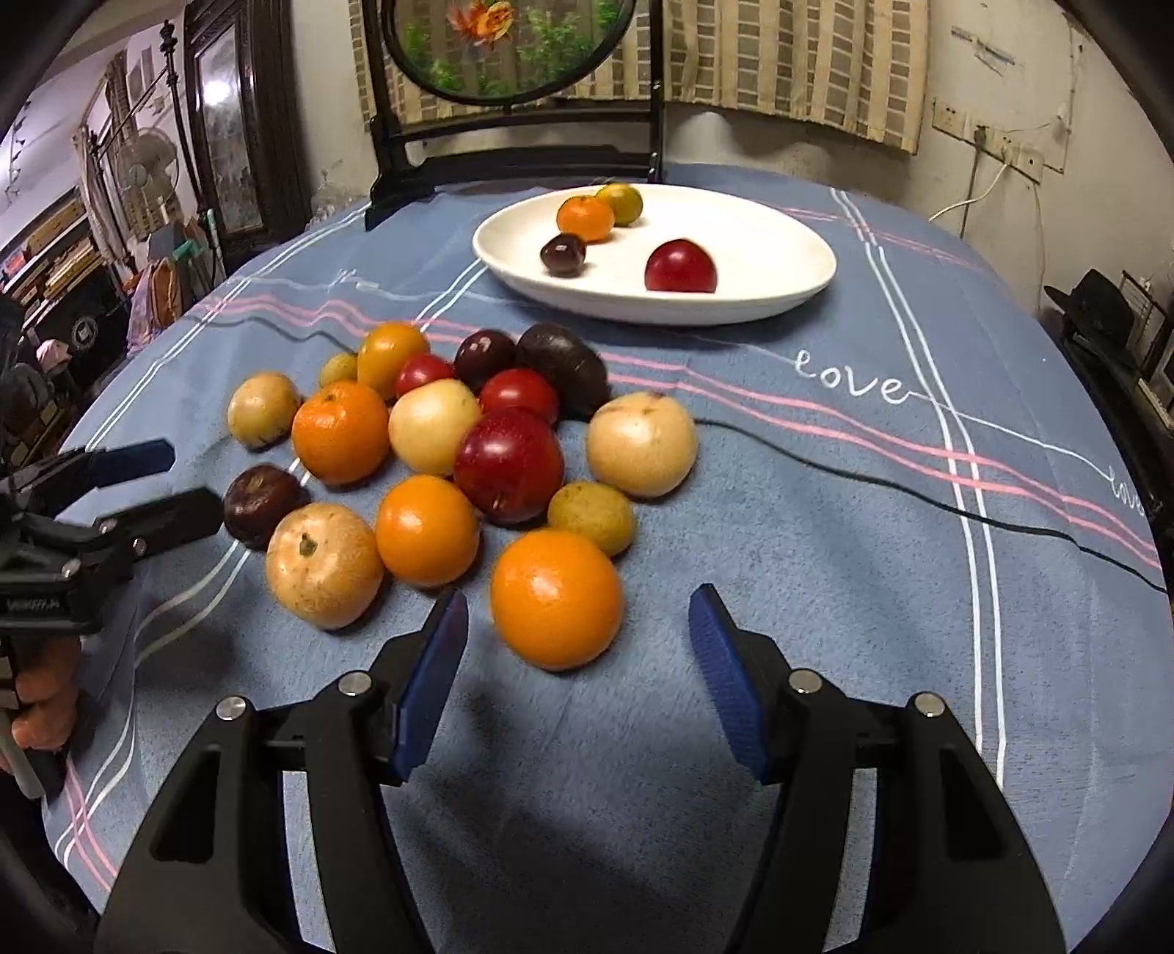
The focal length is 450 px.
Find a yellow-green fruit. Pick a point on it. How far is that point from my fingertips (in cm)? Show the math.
Where the fingertips would meet: at (585, 603), depth ~ 12.9 cm
Yellow-green fruit: at (593, 511), depth ~ 13.9 cm
Forward = object depth - fingertip depth = 13.9 - 12.9 = 1.0 cm
Right of the fingertips ~ 0.2 cm
Down from the fingertips ~ -2.6 cm
Straight-line distance = sqrt(forward**2 + right**2 + down**2) = sqrt(1.0**2 + 0.2**2 + (-2.6)**2) = 2.8 cm
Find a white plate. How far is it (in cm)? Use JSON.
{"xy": [772, 263], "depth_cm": 28.4}
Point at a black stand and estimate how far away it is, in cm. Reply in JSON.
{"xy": [401, 183], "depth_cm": 46.4}
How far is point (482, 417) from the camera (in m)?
0.156
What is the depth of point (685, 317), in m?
0.212
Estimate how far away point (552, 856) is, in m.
0.087
